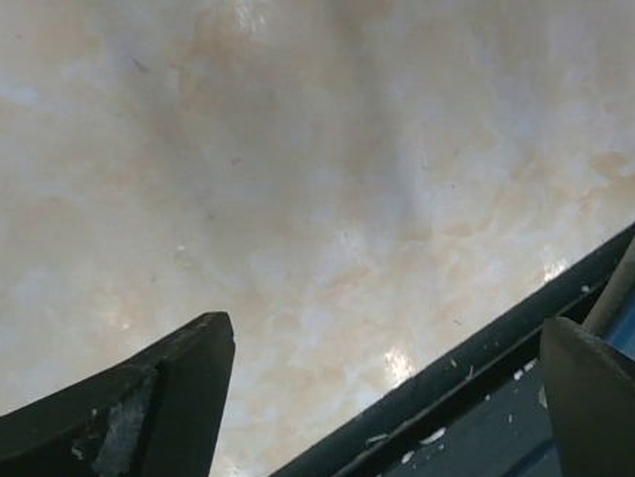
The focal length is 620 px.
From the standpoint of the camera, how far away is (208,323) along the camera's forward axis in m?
0.137

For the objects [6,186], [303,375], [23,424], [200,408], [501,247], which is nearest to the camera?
[23,424]

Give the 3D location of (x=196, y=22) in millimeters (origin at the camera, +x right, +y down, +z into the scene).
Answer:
(-41, -75, 223)

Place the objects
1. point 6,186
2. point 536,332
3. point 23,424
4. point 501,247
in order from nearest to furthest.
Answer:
point 23,424
point 6,186
point 501,247
point 536,332

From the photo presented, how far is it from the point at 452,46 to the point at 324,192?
0.280 feet

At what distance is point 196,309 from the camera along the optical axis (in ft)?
0.817

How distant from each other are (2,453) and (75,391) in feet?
0.093

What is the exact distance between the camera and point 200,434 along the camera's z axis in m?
0.127

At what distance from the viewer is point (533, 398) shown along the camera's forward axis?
13.44 inches

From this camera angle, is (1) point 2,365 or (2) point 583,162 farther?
(2) point 583,162

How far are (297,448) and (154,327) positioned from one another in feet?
0.299

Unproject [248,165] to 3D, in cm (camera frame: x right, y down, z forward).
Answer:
(-2.6, -2.8, 24.3)

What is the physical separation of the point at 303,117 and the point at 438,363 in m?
0.144

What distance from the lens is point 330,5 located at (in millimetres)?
241

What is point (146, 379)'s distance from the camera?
0.103 m

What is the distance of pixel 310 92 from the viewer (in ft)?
0.809

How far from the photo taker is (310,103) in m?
0.248

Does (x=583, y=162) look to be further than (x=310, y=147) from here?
Yes

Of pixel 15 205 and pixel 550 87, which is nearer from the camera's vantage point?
pixel 15 205

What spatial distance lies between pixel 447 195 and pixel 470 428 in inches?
5.17

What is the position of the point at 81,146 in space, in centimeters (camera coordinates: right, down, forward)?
(-7.9, -3.1, 21.8)

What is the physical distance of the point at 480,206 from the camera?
0.295 metres

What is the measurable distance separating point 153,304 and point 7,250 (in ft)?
0.171
